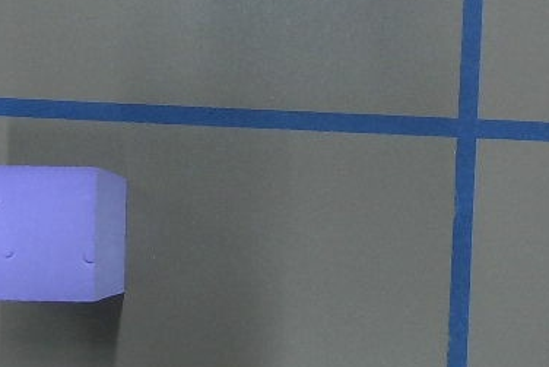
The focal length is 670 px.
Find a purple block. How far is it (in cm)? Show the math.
Location: (43, 237)
Edge pixels: (42, 301), (44, 168)
Size in pixels = sqrt((44 - 42)^2 + (301 - 168)^2) = 133 px
Real size: about 5.9 cm
Distance from the camera = focal length * real size / size in pixels = 670 * 5.9 / 133 = 29.7 cm
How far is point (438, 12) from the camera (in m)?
0.36
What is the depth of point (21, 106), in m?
0.37
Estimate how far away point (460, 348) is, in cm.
34.9
